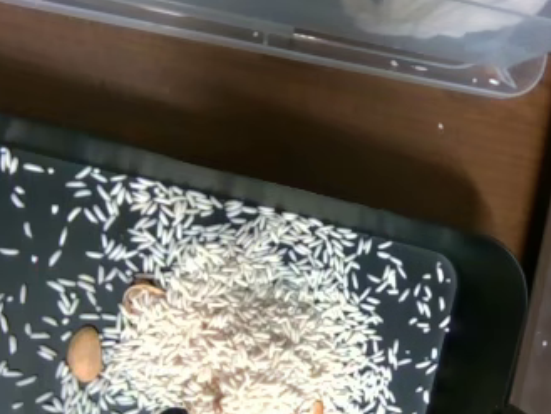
How far does the camera sit from the surface at (x=59, y=411)?
The range from the camera to the surface at (x=59, y=411) is 21.3 centimetres.
What's the depth to the surface at (x=516, y=74)?
In camera coordinates, the surface at (x=516, y=74) has a depth of 23.2 centimetres.
In this picture, how far from the camera is the surface at (x=245, y=339)?
The range from the camera to the surface at (x=245, y=339) is 21.8 centimetres.
what is distance of the surface at (x=139, y=61) to the camera
In this image, the depth of the surface at (x=139, y=61) is roughly 21.7 centimetres.
Is the surface at (x=136, y=5) more distant from the camera than 10 centimetres? (Y/N)
Y
depth from camera for the surface at (x=381, y=307)
In this image, the depth of the surface at (x=381, y=307) is roughly 22.8 centimetres.
Estimate depth: the surface at (x=520, y=386).
From where the picture was taken, the surface at (x=520, y=386) is about 23.6 centimetres away.
